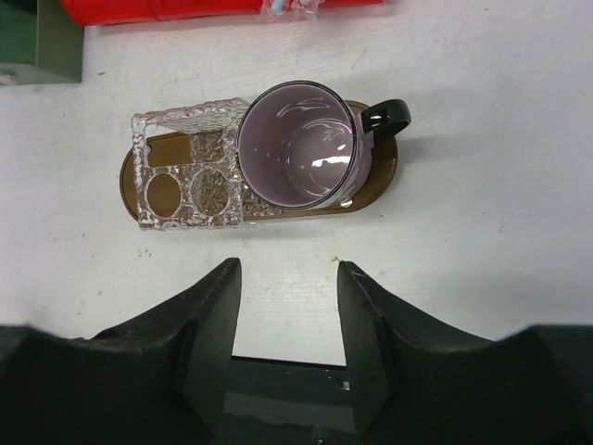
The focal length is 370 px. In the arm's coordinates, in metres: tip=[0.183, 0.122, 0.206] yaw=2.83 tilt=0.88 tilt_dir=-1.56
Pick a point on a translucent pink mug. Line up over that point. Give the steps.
Translucent pink mug: pixel (303, 146)
Spot straight below the gripper: (370, 232)
Gap right in the image ≈ -0.053 m
Gap up in the image ≈ 0.077 m
Image right, in the arm's axes = (cos(yaw), sin(yaw)) = (cos(2.83), sin(2.83)) = (-0.952, 0.307)
Image up, in the arm's axes = (-sin(yaw), cos(yaw)) = (-0.307, -0.952)
Move = gap right · image right + gap up · image up = -0.053 · (-0.952, 0.307) + 0.077 · (-0.307, -0.952) = (0.027, -0.090) m
New position = tip + move = (0.183, 0.122) + (0.027, -0.090) = (0.210, 0.032) m
Length of the move = √(0.027² + (-0.090)²) = 0.094 m
Lined up before moving (within 0.02 m)? 0.094 ≥ 0.02, so no
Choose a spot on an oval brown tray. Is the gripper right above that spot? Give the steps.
Oval brown tray: pixel (170, 148)
Spot straight below the gripper: (370, 232)
Gap right in the image ≈ -0.208 m
Gap up in the image ≈ 0.083 m
Image right, in the arm's axes = (cos(yaw), sin(yaw)) = (cos(2.83), sin(2.83)) = (-0.952, 0.307)
Image up, in the arm's axes = (-sin(yaw), cos(yaw)) = (-0.307, -0.952)
Move = gap right · image right + gap up · image up = -0.208 · (-0.952, 0.307) + 0.083 · (-0.307, -0.952) = (0.173, -0.143) m
New position = tip + move = (0.183, 0.122) + (0.173, -0.143) = (0.356, -0.021) m
Length of the move = √(0.173² + (-0.143)²) = 0.224 m
Lined up (within 0.02 m)? 0.224 ≥ 0.02, so no
